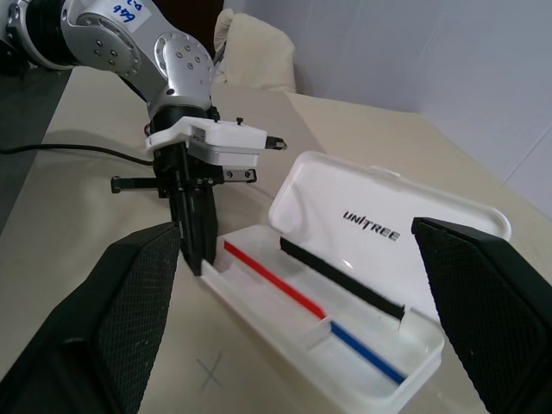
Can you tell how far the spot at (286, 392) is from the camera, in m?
Roughly 0.237 m

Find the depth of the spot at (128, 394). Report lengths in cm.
Roughly 6.5 cm

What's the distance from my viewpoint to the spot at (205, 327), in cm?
Roughly 26.4 cm

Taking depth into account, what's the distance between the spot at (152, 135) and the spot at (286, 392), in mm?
Roughly 215 mm

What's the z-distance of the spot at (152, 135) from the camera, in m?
Roughly 0.265 m

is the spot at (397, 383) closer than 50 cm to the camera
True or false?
True

